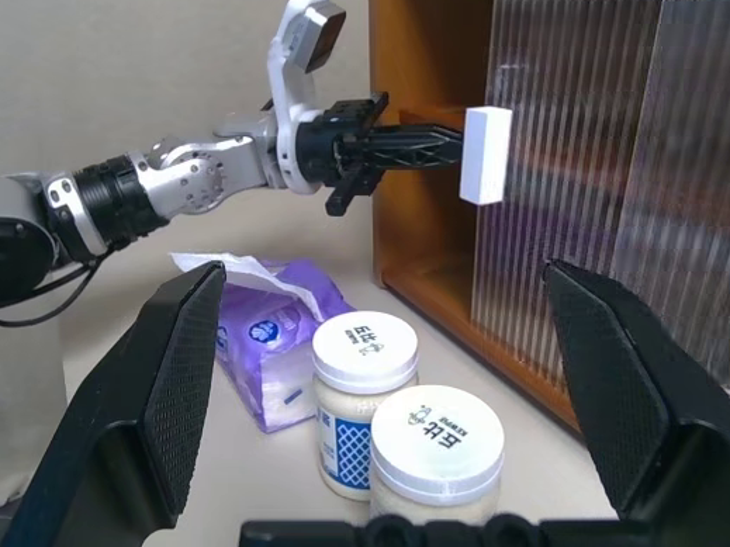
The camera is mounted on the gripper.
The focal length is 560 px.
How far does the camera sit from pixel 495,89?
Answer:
about 317 mm
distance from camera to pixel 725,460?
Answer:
about 66 mm
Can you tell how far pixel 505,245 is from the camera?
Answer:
about 350 mm
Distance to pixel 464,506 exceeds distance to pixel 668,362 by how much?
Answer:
about 136 mm
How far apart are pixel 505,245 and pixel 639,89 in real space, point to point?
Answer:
about 126 mm
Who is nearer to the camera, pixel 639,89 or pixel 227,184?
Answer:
pixel 639,89
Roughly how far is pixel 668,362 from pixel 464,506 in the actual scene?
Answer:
about 156 mm
